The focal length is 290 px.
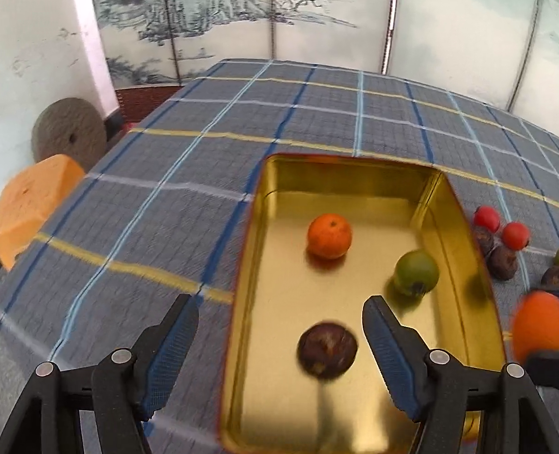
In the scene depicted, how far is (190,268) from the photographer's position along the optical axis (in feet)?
0.763

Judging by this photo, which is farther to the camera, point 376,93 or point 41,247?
point 376,93

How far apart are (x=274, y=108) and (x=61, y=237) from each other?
350 millimetres

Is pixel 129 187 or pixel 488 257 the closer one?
pixel 488 257

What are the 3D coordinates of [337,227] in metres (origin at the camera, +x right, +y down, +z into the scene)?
(0.046, 0.001, 0.224)

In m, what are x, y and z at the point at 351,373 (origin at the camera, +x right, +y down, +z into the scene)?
(0.050, 0.103, 0.177)

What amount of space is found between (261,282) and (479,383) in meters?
0.181

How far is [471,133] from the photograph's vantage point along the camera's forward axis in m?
0.396

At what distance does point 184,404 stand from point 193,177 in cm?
23.4

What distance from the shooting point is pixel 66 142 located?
1.124m

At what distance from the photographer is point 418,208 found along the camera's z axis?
0.275m

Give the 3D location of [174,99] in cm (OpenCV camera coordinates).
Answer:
(-19.1, -23.2, 45.9)

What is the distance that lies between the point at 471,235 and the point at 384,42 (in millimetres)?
840

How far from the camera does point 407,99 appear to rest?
463 millimetres

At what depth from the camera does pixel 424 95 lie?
0.488m

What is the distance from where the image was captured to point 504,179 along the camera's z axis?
318mm

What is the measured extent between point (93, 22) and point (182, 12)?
595mm

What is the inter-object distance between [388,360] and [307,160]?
20.3 cm

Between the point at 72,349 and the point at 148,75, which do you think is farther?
the point at 148,75

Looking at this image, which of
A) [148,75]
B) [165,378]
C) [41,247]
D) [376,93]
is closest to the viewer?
[165,378]

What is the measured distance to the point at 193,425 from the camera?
15.1 cm

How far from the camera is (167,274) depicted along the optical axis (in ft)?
0.748

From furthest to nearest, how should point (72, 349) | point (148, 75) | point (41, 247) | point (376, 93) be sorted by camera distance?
point (148, 75) → point (376, 93) → point (41, 247) → point (72, 349)
